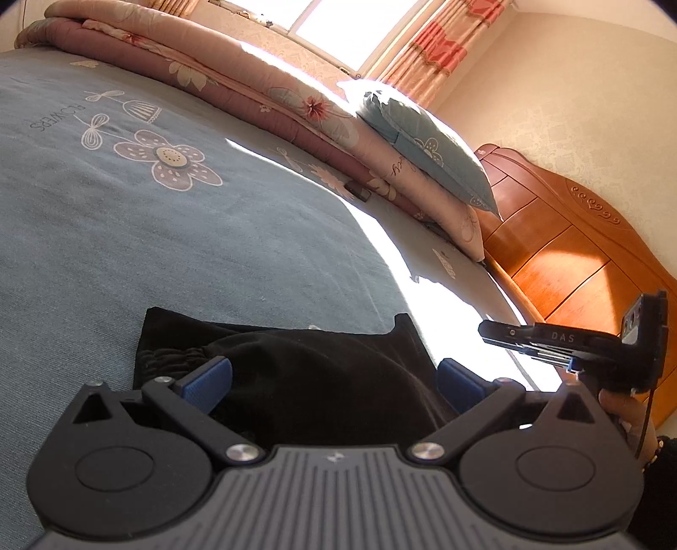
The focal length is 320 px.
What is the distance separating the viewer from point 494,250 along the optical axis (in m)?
1.352

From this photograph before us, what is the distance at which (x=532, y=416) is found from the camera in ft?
0.264

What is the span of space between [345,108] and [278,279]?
0.768 m

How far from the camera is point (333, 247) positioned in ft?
1.656

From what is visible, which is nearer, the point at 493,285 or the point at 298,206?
the point at 298,206

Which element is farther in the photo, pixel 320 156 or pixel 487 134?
pixel 487 134

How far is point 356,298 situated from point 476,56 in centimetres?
286.4

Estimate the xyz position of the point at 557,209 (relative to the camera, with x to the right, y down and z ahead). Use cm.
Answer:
(104.5, -35.9, 118.1)

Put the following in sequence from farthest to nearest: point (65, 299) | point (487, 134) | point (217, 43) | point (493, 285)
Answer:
1. point (487, 134)
2. point (493, 285)
3. point (217, 43)
4. point (65, 299)

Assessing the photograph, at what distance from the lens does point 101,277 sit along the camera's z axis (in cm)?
20.2

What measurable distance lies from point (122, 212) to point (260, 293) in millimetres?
172

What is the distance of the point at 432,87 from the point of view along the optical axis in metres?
2.081

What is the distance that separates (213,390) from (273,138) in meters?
0.858

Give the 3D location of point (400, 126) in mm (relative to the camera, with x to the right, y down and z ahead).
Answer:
(203, -497, 884)

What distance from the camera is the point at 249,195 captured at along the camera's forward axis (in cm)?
46.2

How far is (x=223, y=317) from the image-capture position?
0.259 meters

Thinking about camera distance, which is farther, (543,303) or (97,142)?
(543,303)

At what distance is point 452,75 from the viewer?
2136 millimetres

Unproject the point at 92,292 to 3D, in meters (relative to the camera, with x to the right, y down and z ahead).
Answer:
(-0.184, 0.005, 0.188)

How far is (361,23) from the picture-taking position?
1891mm

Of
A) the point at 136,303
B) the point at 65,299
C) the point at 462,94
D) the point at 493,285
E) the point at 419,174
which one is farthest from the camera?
the point at 462,94

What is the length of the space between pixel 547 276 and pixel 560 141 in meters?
0.912

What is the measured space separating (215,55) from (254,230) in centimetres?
68.8
